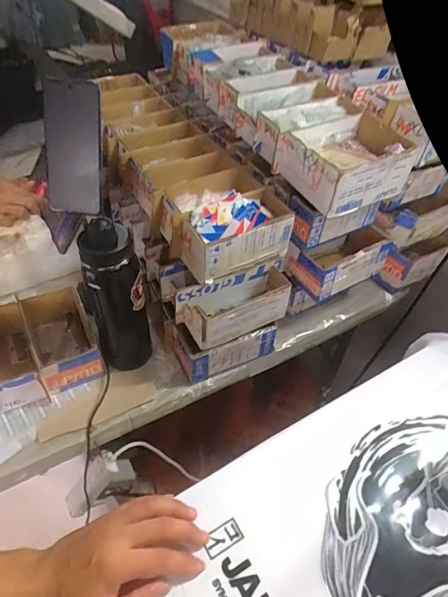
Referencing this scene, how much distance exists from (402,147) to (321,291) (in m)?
0.245

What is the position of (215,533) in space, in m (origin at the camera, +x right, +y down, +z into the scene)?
(-0.009, 0.233, 0.413)

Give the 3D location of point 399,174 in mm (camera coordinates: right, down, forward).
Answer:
(262, -186, 623)

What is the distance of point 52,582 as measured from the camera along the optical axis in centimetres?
35.0

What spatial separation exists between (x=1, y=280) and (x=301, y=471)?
649 millimetres

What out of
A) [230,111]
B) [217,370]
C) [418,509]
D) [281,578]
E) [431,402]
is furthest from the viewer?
[230,111]

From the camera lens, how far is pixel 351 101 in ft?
2.345

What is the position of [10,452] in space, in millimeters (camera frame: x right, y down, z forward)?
(-305, 220, 595)

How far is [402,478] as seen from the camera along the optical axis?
1.504 ft

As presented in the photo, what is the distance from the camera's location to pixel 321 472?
45.7 centimetres

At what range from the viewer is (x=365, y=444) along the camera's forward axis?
1.585ft

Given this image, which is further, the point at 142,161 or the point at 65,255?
the point at 65,255

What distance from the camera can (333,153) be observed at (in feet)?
2.298

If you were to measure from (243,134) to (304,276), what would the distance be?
27.6 cm

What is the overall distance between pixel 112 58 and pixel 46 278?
4.512 ft

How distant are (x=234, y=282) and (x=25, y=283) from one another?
1.459 feet

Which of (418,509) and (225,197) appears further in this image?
(225,197)

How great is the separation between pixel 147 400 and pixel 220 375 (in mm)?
125

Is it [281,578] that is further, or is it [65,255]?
[65,255]

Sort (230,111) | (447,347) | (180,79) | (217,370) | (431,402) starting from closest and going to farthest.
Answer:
(431,402) → (447,347) → (217,370) → (230,111) → (180,79)

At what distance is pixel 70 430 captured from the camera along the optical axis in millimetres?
628

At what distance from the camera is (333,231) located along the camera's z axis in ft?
2.267

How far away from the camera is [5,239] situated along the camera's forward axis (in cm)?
74.9
